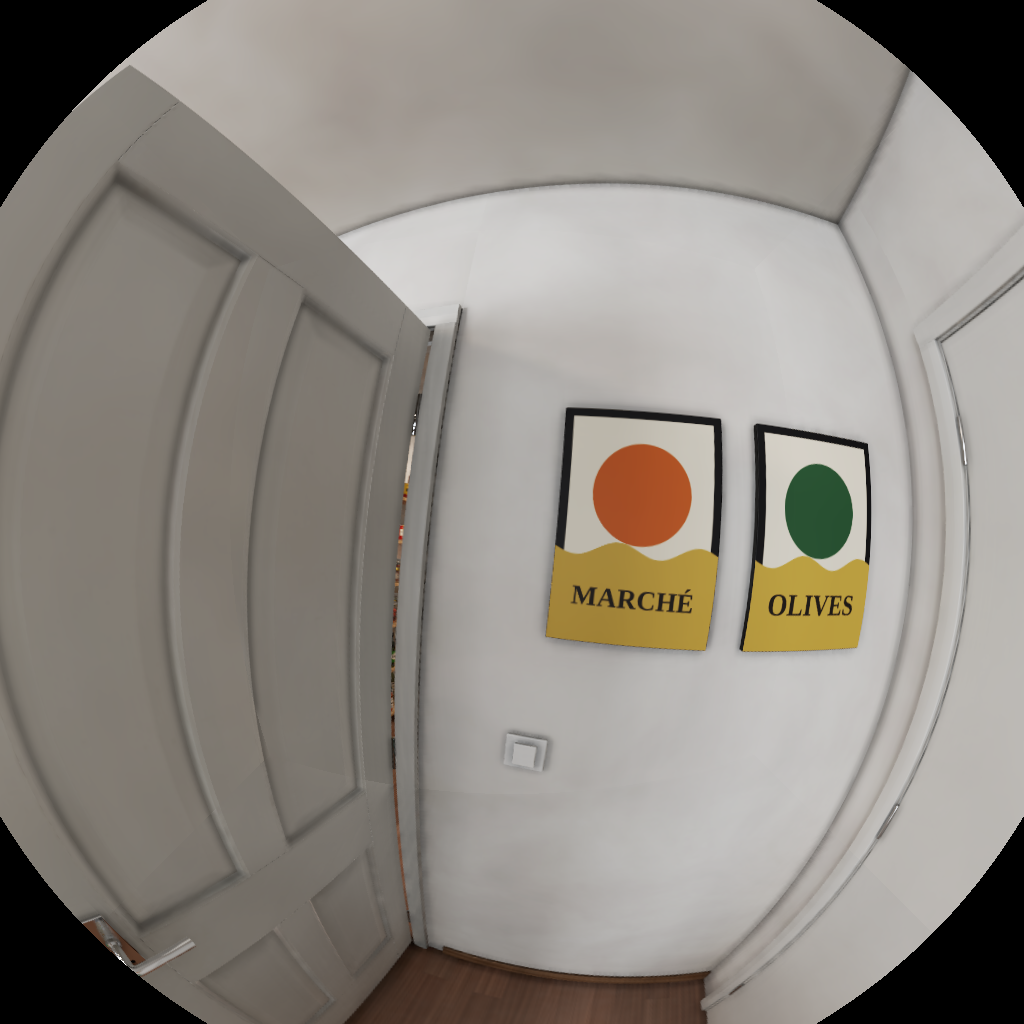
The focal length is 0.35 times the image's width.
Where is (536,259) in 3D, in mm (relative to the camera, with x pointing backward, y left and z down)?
(-669, -55, -568)

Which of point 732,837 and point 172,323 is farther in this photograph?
point 732,837

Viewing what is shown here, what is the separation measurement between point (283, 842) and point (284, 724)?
0.771 feet

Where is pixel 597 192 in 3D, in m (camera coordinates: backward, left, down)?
(-0.649, -0.221, -0.826)

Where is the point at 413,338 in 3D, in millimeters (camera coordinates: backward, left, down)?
(-645, 198, -349)

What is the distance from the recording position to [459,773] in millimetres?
613

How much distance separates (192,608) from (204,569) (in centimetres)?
4.6

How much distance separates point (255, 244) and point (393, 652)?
8.374 feet

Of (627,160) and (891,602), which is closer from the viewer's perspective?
(891,602)

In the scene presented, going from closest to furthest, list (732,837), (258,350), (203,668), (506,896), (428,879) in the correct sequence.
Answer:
1. (203,668)
2. (258,350)
3. (732,837)
4. (506,896)
5. (428,879)

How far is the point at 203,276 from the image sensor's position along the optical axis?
0.225 metres

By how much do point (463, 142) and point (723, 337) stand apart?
2.568 feet

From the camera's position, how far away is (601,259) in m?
0.632

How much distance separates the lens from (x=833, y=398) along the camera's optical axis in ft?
1.603

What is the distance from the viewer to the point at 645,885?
0.474m

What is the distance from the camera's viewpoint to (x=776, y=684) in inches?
18.93

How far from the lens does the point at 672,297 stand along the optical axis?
588 millimetres

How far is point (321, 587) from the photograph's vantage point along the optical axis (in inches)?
18.95

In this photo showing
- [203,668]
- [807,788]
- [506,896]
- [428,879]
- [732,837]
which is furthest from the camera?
[428,879]

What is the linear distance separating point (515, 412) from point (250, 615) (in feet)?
1.792

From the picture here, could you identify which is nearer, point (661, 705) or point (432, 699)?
point (661, 705)

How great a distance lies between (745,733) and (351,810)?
778mm

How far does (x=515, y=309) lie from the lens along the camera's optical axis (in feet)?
2.194
